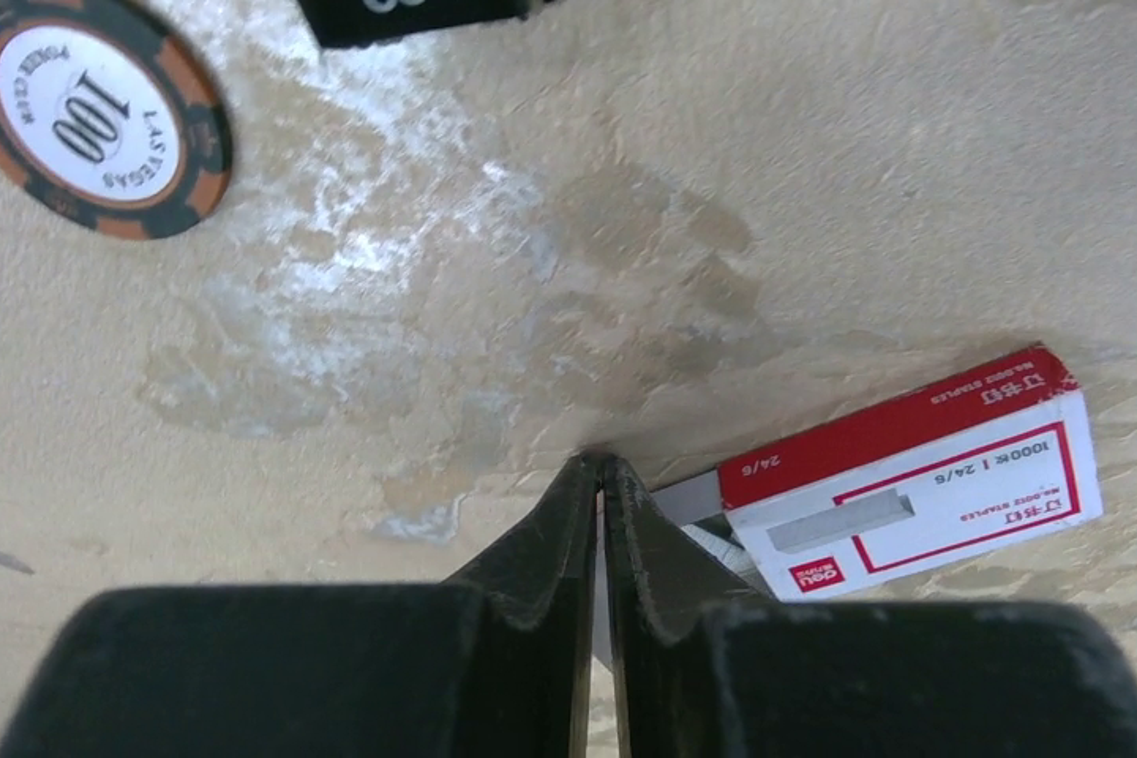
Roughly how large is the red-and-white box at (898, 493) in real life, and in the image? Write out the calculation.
Real size ≈ 6.7 cm
Opposite edges: (746, 550), (1086, 423)
Size in the image = √((1086 - 746)² + (550 - 423)²) = 363 px
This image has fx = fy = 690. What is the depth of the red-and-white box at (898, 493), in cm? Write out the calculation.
Distance from the camera = focal length × real size / size in the image = 690 × 6.7 / 363 = 12.7 cm
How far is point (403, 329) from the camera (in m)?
0.13
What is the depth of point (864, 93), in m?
0.10
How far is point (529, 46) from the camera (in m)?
0.10
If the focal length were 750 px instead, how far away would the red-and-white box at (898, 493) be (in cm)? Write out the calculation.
Distance from the camera = focal length × real size / size in the image = 750 × 6.7 / 363 = 13.8 cm
